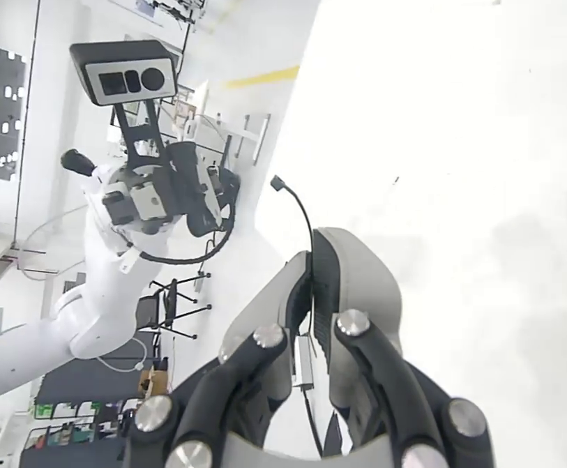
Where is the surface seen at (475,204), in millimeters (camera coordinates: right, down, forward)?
(191, -28, 292)

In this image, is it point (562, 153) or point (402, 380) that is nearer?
point (402, 380)

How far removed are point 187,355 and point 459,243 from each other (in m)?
4.12

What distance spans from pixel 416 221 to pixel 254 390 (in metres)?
0.33

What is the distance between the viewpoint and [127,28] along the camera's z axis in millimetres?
6135

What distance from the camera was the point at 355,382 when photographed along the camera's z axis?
3.21 inches

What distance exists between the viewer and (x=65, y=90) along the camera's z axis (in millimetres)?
5986

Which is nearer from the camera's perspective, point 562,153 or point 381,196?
point 562,153

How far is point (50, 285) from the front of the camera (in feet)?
20.83

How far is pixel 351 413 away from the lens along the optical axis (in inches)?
3.38

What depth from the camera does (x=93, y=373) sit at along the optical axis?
3.91m

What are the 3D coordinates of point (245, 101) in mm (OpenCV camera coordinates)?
(-404, -1494, 3665)

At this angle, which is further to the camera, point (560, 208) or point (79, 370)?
point (79, 370)

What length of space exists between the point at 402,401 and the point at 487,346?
0.25 meters

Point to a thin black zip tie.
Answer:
(303, 210)

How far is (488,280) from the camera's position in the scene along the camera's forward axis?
26.5cm

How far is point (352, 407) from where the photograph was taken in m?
0.09

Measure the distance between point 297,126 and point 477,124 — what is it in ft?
1.49
